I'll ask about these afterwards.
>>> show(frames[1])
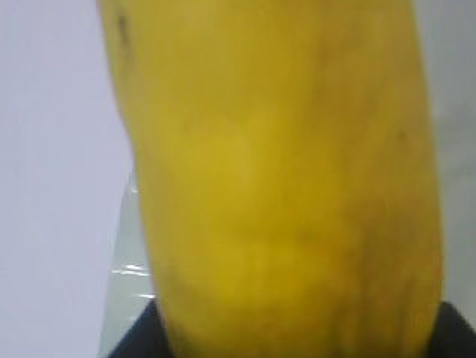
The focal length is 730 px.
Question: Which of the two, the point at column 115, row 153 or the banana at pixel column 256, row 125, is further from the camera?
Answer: The point at column 115, row 153 sits farther back.

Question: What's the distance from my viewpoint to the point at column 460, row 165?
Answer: Its depth is about 20.8 centimetres.

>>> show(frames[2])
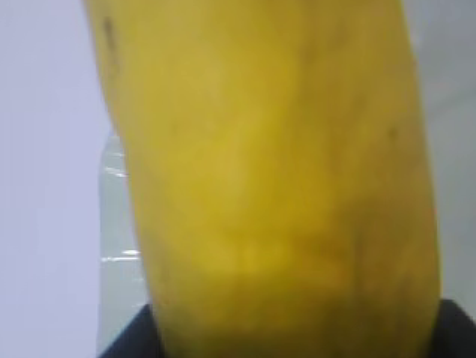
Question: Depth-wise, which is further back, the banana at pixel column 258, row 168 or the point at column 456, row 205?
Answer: The farther one is the point at column 456, row 205.

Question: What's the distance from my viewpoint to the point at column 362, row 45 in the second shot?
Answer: It's about 8.0 centimetres away.

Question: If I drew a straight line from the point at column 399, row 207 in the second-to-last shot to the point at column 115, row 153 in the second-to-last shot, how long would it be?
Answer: I'd say 25.3 centimetres.

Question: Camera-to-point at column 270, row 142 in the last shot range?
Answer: It's roughly 8.0 centimetres from the lens.

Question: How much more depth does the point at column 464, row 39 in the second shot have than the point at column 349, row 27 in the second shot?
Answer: Estimated 10.2 centimetres.

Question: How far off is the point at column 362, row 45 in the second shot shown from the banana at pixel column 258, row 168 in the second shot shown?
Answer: 1.8 centimetres

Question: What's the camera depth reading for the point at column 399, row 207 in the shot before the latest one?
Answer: 8.8 centimetres, roughly.

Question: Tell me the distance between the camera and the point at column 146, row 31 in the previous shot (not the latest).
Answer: The depth is 7.8 centimetres.

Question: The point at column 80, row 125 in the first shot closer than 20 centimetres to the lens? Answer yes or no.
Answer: No

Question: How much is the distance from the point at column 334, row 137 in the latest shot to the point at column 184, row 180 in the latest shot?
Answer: I get 1.7 centimetres.

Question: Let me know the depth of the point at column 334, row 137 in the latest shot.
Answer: 8.1 centimetres, roughly.

